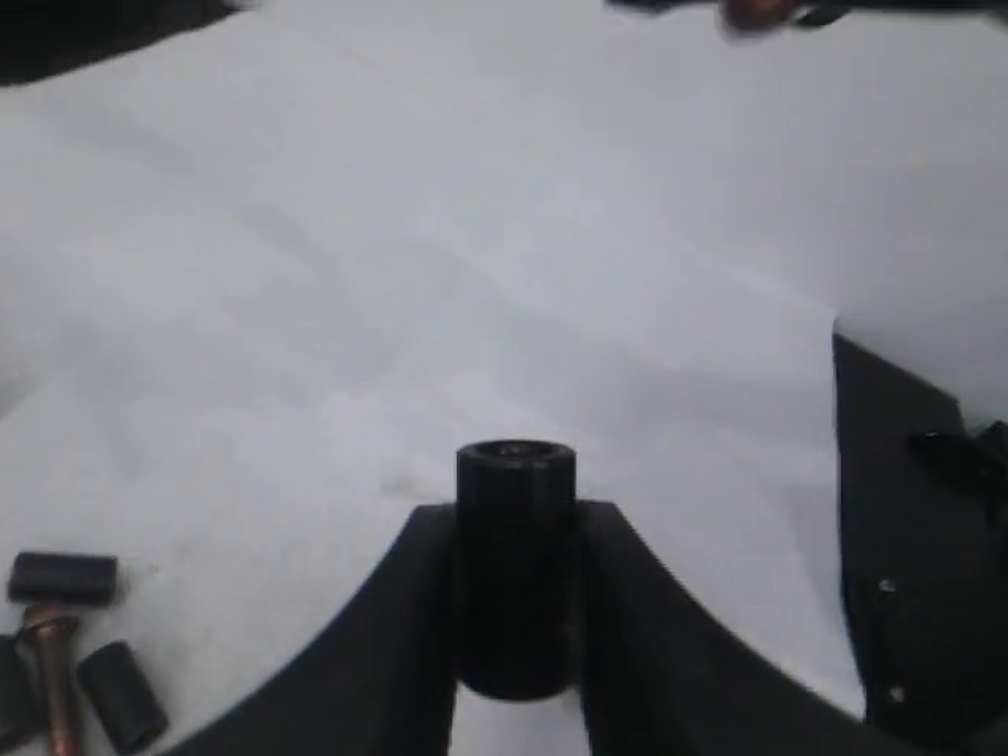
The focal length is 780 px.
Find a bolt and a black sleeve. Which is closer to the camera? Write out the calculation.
Bolt: at (55, 676), depth ≈ 26.4 cm
Black sleeve: at (517, 599), depth ≈ 10.4 cm
Depths: 10.4 < 26.4
Closer to the camera: black sleeve
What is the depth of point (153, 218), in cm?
46.1
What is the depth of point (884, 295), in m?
0.65
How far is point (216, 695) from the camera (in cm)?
28.7
